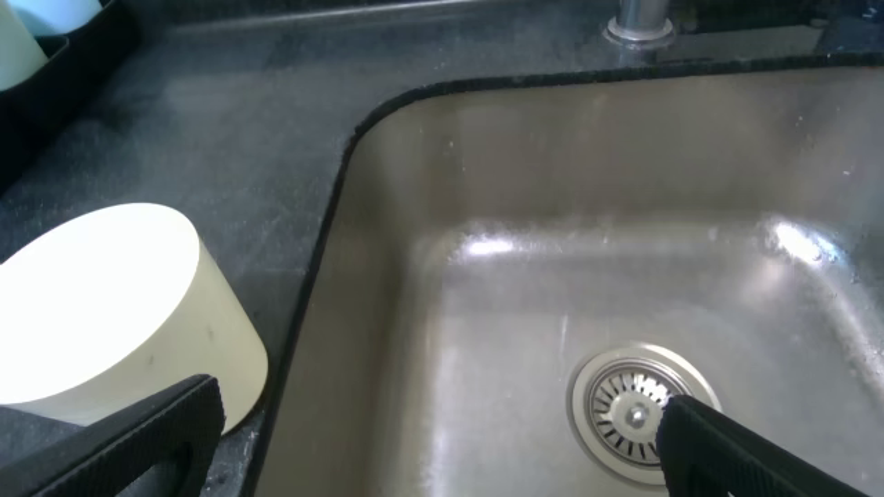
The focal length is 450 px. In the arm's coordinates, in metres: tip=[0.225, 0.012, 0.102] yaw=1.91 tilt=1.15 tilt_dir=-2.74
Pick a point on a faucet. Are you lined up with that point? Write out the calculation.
Faucet: at (640, 29)
Spot straight below the gripper: (474, 482)
Error right in the image ≈ 0.142 m
Error up in the image ≈ 0.328 m
Image right, in the arm's axes = (cos(yaw), sin(yaw)) = (cos(1.91), sin(1.91)) = (-0.333, 0.943)
Image up, in the arm's axes = (-sin(yaw), cos(yaw)) = (-0.943, -0.333)
Move = error right × image right + error up × image up = 0.142 × (-0.333, 0.943) + 0.328 × (-0.943, -0.333) = (-0.357, 0.025) m
Target = tip + move = (0.225, 0.012) + (-0.357, 0.025) = (-0.132, 0.037) m
Distance to move = √((-0.357)² + 0.025²) = 0.358 m
Lined up (within 0.02 m)? 0.358 ≥ 0.02, so no
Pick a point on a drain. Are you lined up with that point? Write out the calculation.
Drain: at (627, 381)
Spot straight below the gripper: (474, 482)
Error right in the image ≈ 0.121 m
Error up in the image ≈ 0.113 m
Image right, in the arm's axes = (cos(yaw), sin(yaw)) = (cos(1.91), sin(1.91)) = (-0.333, 0.943)
Image up, in the arm's axes = (-sin(yaw), cos(yaw)) = (-0.943, -0.333)
Move = error right × image right + error up × image up = 0.121 × (-0.333, 0.943) + 0.113 × (-0.943, -0.333) = (-0.147, 0.076) m
Target = tip + move = (0.225, 0.012) + (-0.147, 0.076) = (0.078, 0.088) m
Distance to move = √((-0.147)² + 0.076²) = 0.165 m
Lined up (within 0.02 m)? 0.165 ≥ 0.02, so no
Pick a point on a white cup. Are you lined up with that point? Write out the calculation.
White cup: at (125, 319)
Spot straight below the gripper: (474, 482)
Error right in the image ≈ -0.101 m
Error up in the image ≈ 0.029 m
Image right, in the arm's axes = (cos(yaw), sin(yaw)) = (cos(1.91), sin(1.91)) = (-0.333, 0.943)
Image up, in the arm's axes = (-sin(yaw), cos(yaw)) = (-0.943, -0.333)
Move = error right × image right + error up × image up = -0.101 × (-0.333, 0.943) + 0.029 × (-0.943, -0.333) = (0.006, -0.105) m
Target = tip + move = (0.225, 0.012) + (0.006, -0.105) = (0.231, -0.093) m
Distance to move = √(0.006² + (-0.105)²) = 0.105 m
Lined up (within 0.02 m)? 0.105 ≥ 0.02, so no
